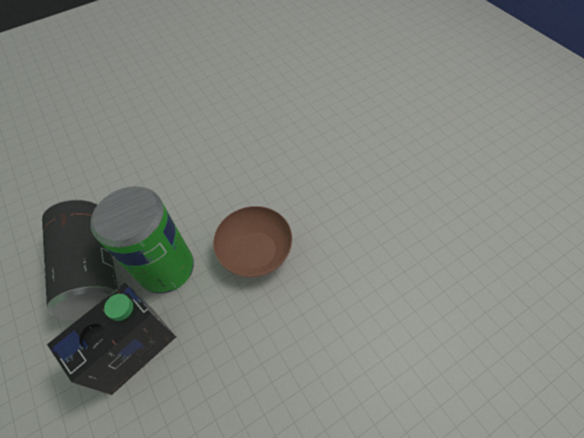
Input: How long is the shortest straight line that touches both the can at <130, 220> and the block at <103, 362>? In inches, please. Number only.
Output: 0.7
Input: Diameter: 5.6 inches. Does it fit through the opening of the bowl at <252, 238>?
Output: no
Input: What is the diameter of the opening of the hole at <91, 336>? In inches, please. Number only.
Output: 0.9
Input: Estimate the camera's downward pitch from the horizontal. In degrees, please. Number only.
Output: 58
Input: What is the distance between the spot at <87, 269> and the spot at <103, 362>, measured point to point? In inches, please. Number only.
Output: 4.0
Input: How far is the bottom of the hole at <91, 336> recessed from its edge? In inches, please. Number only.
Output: 0.3
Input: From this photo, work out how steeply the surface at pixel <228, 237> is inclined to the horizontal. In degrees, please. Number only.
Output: 43
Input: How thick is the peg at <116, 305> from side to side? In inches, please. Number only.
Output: 0.9
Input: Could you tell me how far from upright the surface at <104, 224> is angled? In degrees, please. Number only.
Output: 90
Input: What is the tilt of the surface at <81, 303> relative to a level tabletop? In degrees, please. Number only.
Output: 90
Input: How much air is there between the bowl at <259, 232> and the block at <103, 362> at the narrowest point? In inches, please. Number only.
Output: 3.3
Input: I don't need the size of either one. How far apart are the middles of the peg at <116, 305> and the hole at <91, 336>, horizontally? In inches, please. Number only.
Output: 1.2
